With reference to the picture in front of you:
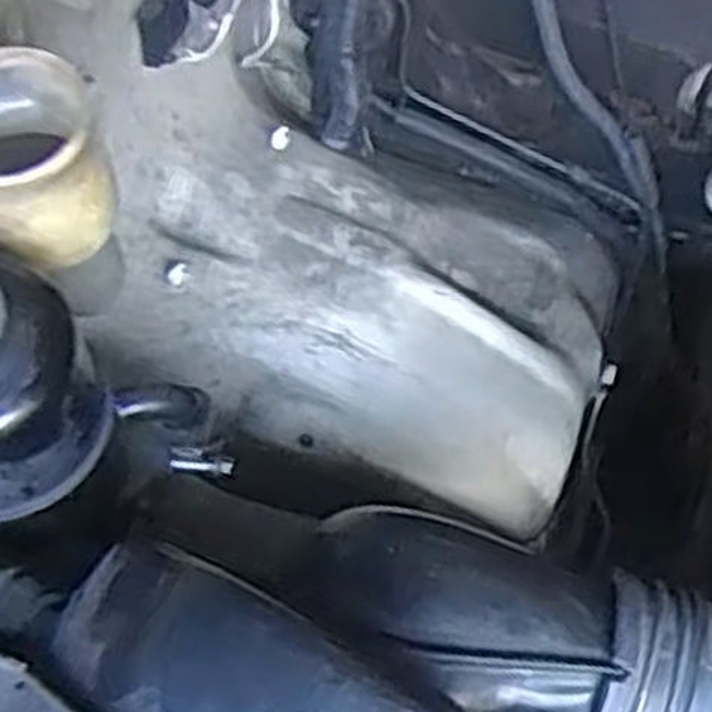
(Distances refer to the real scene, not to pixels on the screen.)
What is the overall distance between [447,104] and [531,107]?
58 mm

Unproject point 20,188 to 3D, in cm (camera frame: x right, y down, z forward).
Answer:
(-10.6, -5.3, 36.5)

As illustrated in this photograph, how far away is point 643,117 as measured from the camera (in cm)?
72.5

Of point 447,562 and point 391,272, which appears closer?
point 447,562

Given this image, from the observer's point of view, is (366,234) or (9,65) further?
(366,234)

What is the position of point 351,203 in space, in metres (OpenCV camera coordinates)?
(-0.003, -0.087, 0.664)

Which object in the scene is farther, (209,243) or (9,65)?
(209,243)

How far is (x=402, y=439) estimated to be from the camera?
0.587 m

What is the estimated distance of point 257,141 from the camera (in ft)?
2.178

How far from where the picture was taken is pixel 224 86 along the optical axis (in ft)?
2.212

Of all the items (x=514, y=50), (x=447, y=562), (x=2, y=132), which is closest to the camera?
(x=447, y=562)

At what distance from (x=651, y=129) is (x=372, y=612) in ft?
1.552

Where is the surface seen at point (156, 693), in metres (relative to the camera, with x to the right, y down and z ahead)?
(-0.052, 0.089, 0.302)

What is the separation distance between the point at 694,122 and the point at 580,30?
0.357 ft

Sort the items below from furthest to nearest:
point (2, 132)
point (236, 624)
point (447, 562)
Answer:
point (2, 132), point (447, 562), point (236, 624)

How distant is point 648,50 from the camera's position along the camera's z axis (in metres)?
0.670

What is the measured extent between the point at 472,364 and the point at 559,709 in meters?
0.290

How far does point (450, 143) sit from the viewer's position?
759mm

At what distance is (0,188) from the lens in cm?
36.4

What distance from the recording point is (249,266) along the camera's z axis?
0.596 metres

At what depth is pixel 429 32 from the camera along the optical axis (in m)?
0.721

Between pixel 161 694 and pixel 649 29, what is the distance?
1.624ft

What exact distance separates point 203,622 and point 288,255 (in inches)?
12.64
